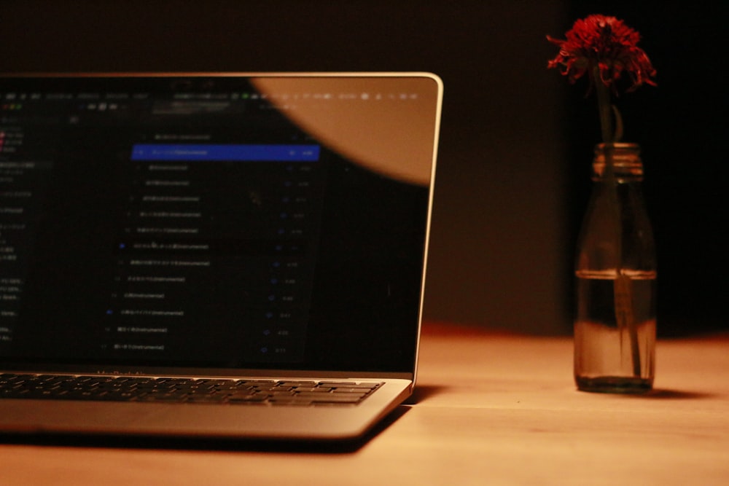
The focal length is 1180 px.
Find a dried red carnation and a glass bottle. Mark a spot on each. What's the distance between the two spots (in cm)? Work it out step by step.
Dried red carnation: at (603, 52), depth ≈ 79.6 cm
Glass bottle: at (616, 279), depth ≈ 81.3 cm
Gap in the image plane ≈ 15.4 cm
Depth gap = 81.3 - 79.6 = 1.7 cm
Distance = √(gap in the image plane² + depth gap²) = √(15.4² + 1.7²) = 15.5 cm
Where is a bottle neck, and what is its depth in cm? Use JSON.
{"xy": [617, 163], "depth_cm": 81.7}
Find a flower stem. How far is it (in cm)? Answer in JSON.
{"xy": [611, 182], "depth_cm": 81.7}
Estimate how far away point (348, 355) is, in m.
0.794
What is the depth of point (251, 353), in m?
0.802
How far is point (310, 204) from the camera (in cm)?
83.4
